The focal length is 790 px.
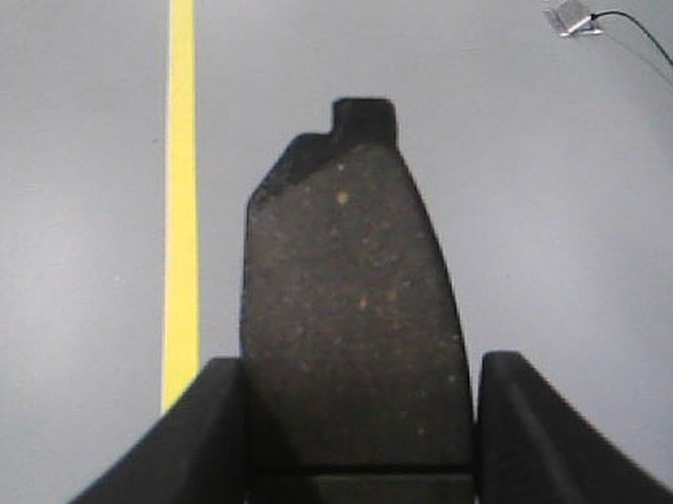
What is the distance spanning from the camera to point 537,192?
5.057 ft

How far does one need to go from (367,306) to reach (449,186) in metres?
1.436

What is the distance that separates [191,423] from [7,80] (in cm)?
174.5

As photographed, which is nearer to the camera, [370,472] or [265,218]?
[370,472]

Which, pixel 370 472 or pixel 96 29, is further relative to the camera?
pixel 96 29

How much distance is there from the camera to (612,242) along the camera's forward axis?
1.468 metres

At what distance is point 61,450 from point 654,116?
53.03 inches

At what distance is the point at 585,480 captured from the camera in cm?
8.3

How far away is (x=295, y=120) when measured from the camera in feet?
5.346

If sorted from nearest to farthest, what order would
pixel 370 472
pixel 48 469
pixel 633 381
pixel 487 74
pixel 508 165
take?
pixel 370 472 → pixel 48 469 → pixel 633 381 → pixel 508 165 → pixel 487 74

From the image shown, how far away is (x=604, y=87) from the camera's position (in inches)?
69.16

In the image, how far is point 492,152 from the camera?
1.605m

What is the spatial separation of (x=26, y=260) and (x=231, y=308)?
0.365m

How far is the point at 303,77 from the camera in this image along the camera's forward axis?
1.721 m

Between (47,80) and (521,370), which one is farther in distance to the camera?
(47,80)

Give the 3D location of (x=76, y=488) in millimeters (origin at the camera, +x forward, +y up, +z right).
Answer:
(1134, -327, -360)

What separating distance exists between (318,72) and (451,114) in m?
0.311

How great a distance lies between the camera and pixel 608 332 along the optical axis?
134.1 cm

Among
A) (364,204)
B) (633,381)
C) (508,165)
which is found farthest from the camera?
(508,165)

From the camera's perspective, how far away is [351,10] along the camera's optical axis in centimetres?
189.2

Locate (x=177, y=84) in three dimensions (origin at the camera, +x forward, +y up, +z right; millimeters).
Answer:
(1685, 360, -340)

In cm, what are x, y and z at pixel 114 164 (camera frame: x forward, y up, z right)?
(152.6, 17.0, -42.5)

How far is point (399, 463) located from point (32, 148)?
1.563 m
